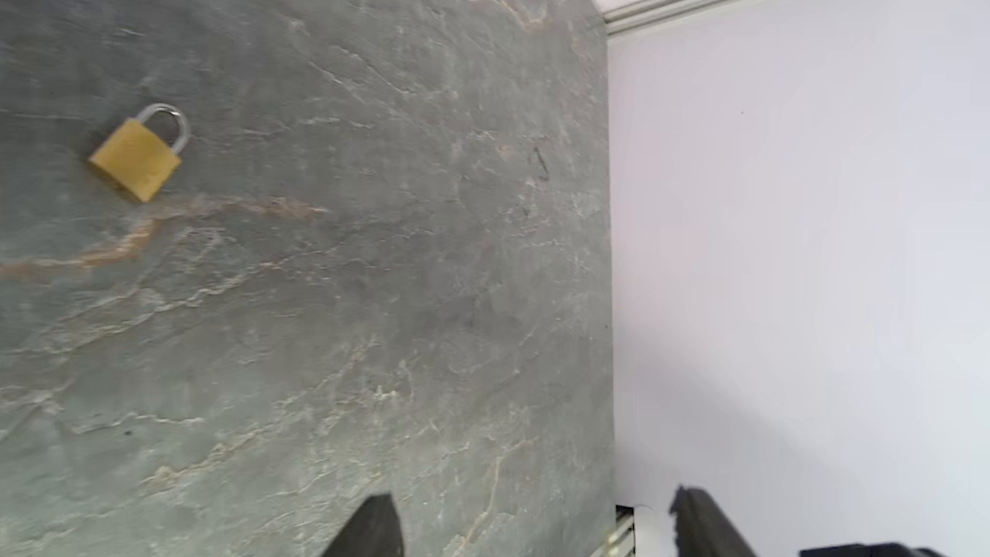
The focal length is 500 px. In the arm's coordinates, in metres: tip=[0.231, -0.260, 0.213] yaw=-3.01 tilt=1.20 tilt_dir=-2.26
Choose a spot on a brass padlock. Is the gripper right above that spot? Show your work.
Brass padlock: at (134, 159)
Where the gripper would land: (41, 449)
Error right in the image ≈ 0.008 m
Error up in the image ≈ 0.106 m
Image right, in the arm's axes = (cos(yaw), sin(yaw)) = (cos(-3.01), sin(-3.01)) = (-0.991, -0.131)
Image up, in the arm's axes = (-sin(yaw), cos(yaw)) = (0.131, -0.991)
Move = error right × image right + error up × image up = 0.008 × (-0.991, -0.131) + 0.106 × (0.131, -0.991) = (0.006, -0.106) m
Goal = tip + move = (0.231, -0.260) + (0.006, -0.106) = (0.237, -0.366) m
Distance to move = √(0.006² + (-0.106)²) = 0.106 m
Lined up (within 0.02 m)? 0.106 ≥ 0.02, so no
